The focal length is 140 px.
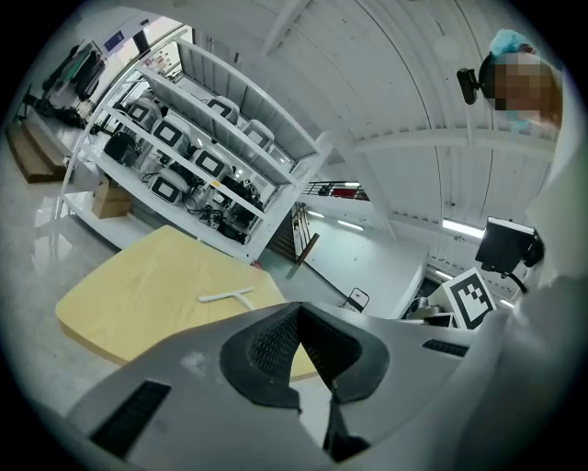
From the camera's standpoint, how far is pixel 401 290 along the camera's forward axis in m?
3.07

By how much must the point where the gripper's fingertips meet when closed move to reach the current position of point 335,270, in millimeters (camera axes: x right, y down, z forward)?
(1341, 1211, 4611)

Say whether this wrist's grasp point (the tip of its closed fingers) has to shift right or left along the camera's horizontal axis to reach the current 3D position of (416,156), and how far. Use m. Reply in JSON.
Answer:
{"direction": "right", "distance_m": 1.709}

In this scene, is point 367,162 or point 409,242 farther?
point 409,242

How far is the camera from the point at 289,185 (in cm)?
152.1

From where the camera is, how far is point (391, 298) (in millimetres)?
3141

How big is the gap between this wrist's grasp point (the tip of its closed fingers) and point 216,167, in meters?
1.32

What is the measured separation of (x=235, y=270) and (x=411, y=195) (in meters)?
3.09

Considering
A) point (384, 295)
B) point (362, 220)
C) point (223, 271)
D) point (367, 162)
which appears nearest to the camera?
point (223, 271)

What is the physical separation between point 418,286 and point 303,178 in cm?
445.8

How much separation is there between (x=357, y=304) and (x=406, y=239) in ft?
8.03

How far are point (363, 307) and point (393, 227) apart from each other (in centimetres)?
229.4

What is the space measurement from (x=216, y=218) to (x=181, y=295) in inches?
44.90

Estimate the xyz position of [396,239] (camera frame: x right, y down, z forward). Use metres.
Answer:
(3.001, 0.139, 3.705)

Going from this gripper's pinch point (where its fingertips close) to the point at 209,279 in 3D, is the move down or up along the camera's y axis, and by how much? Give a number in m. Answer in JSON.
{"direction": "down", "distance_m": 0.091}

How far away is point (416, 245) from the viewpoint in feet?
10.86

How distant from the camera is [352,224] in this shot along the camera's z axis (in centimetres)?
497.2

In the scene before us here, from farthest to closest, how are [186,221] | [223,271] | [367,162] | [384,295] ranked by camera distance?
[384,295]
[367,162]
[186,221]
[223,271]

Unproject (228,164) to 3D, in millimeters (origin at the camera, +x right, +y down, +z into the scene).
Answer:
(-611, -627, 1077)

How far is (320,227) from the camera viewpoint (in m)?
6.20

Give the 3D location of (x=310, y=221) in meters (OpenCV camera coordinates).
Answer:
(0.660, -0.675, 6.723)

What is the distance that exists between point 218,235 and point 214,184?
495 mm

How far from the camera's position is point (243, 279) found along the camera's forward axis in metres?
0.55

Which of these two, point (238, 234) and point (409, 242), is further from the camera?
point (409, 242)

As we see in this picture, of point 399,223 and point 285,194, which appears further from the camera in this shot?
point 399,223

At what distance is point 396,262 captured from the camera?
11.527 feet

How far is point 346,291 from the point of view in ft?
13.45
